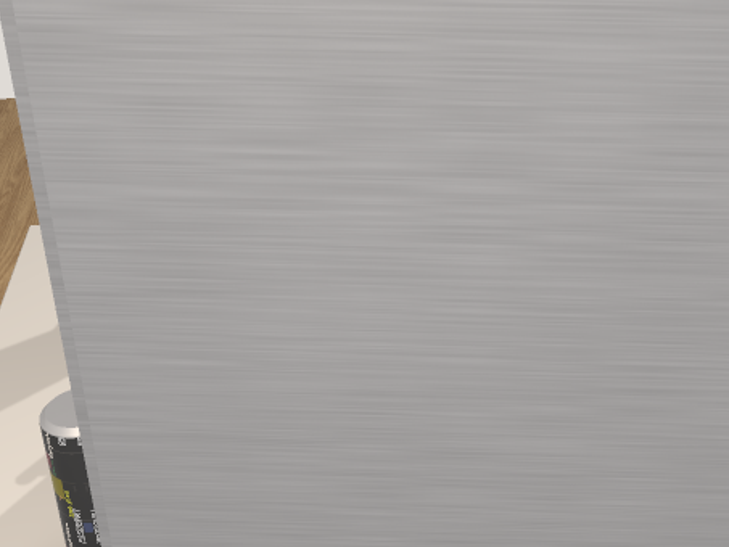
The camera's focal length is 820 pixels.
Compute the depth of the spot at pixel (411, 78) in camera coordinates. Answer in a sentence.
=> The spot at pixel (411, 78) is at a depth of 288 millimeters.
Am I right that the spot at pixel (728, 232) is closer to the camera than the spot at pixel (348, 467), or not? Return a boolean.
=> True
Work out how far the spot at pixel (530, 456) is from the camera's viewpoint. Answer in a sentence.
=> The photo places the spot at pixel (530, 456) at a depth of 361 millimeters.
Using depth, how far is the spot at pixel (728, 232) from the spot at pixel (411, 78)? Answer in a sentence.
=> The vector from the spot at pixel (728, 232) to the spot at pixel (411, 78) has a length of 134 millimeters.
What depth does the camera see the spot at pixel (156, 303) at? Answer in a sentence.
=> The photo places the spot at pixel (156, 303) at a depth of 335 millimeters.
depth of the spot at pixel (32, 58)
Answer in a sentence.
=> The estimated depth of the spot at pixel (32, 58) from the camera is 292 millimeters.
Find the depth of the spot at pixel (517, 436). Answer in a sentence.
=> From where the picture was taken, the spot at pixel (517, 436) is about 357 millimeters away.
